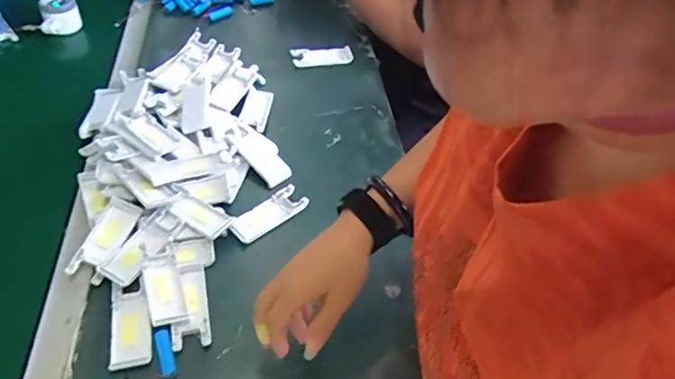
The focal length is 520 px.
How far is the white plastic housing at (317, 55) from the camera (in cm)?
92.8
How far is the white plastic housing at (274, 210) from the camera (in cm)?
67.1
